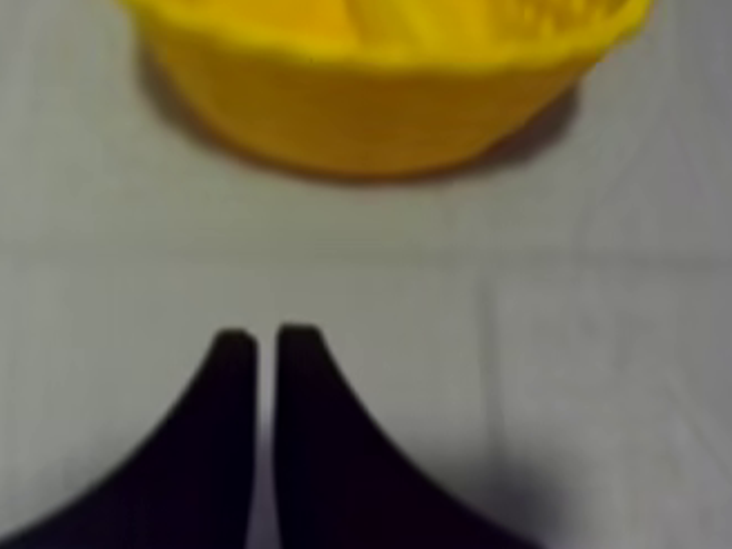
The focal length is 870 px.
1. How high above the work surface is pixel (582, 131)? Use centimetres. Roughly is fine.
0 centimetres
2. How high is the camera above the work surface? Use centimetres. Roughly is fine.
29 centimetres
